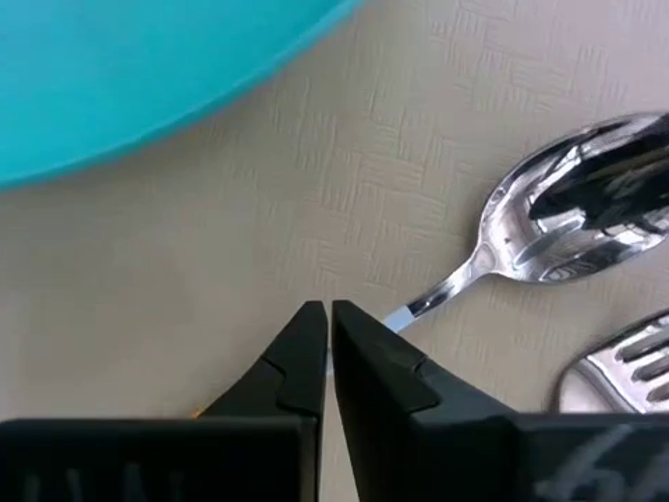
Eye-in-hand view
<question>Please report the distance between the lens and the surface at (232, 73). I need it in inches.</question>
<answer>Approximately 4.1 in.</answer>
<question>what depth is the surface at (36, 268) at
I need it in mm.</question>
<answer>It's roughly 108 mm from the lens.</answer>
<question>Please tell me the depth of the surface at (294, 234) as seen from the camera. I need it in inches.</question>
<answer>It's about 4.5 in away.</answer>
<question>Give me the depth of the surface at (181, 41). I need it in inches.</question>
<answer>4.2 in.</answer>
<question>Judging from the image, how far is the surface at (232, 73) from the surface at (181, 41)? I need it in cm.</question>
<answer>About 1.6 cm, straight-line.</answer>
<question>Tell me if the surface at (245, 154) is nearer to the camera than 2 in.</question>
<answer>Nope</answer>
